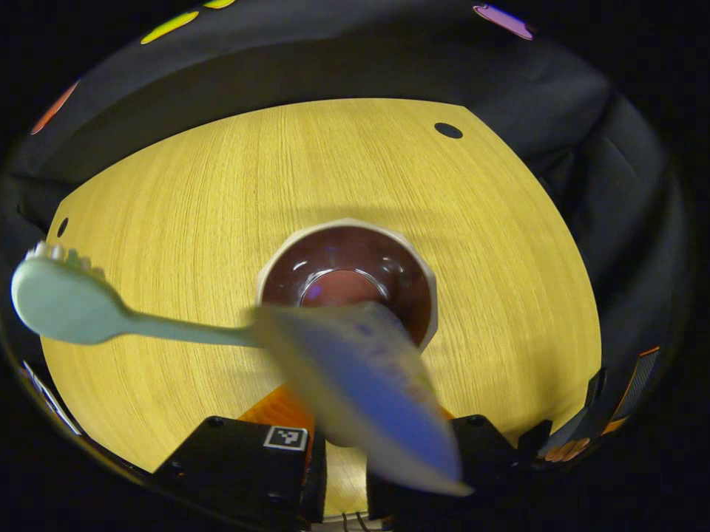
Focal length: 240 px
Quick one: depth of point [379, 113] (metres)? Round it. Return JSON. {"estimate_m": 0.38}
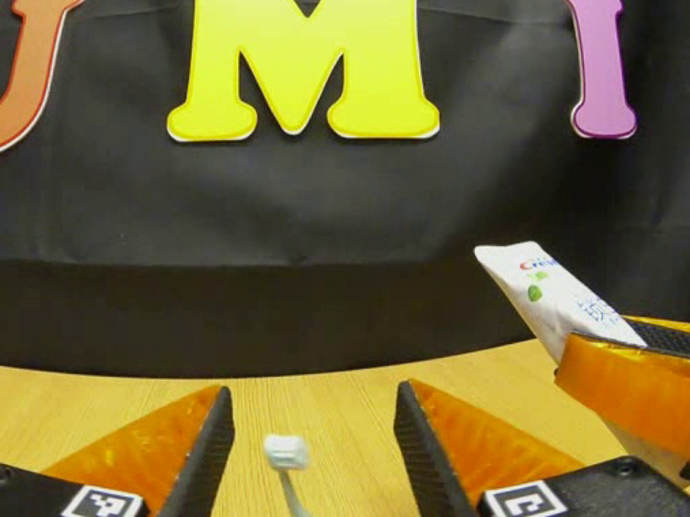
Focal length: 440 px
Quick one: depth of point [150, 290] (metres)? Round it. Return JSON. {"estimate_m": 0.46}
